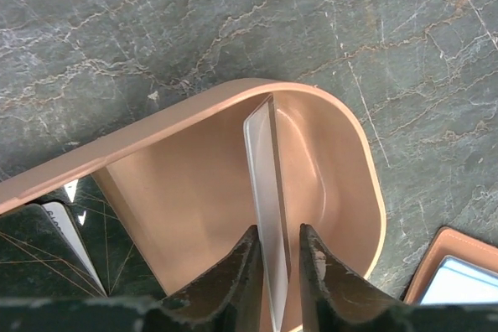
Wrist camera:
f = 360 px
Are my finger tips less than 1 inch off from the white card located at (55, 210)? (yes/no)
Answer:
no
